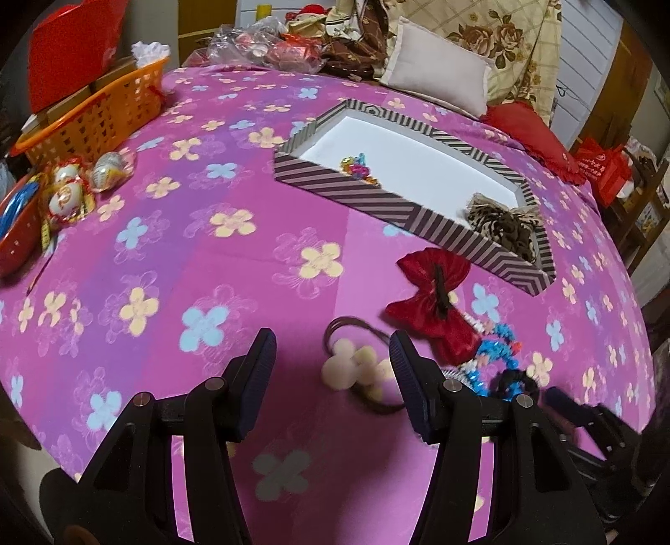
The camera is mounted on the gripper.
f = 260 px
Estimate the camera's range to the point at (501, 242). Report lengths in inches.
Close to 9.6 in.

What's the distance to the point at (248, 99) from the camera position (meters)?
About 0.397 m from the camera.

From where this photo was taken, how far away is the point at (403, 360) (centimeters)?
I'd estimate 9.7 cm.

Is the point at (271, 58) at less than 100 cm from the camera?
yep

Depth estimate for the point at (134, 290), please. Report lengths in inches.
Approximately 6.7 in.

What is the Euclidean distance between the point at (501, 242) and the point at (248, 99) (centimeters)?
About 48.9 cm apart.

